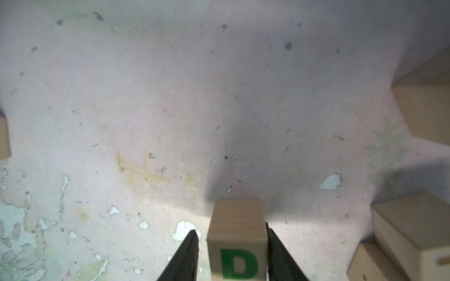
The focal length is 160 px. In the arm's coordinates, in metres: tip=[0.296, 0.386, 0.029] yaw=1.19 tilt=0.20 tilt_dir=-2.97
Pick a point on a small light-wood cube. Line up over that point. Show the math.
Small light-wood cube: at (236, 238)
Spot straight below the gripper: (227, 234)
Gap right in the image ~ 0.007 m
Gap up in the image ~ 0.016 m (measured in the arm's xy plane; from this camera angle, the point appears below the landing spot)
Image right, in the arm's axes = (cos(yaw), sin(yaw)) = (cos(1.19), sin(1.19)) = (0.372, 0.928)
Image up, in the arm's axes = (-sin(yaw), cos(yaw)) = (-0.928, 0.372)
Move = gap right * image right + gap up * image up = 0.007 * (0.372, 0.928) + 0.016 * (-0.928, 0.372) = (-0.012, 0.012) m
New position = tip + move = (0.296, 0.386) + (-0.012, 0.012) = (0.284, 0.398) m
Distance to move = sqrt((-0.012)**2 + 0.012**2) = 0.017 m
Already lined up (within 0.02 m)? 0.017 < 0.02, so yes
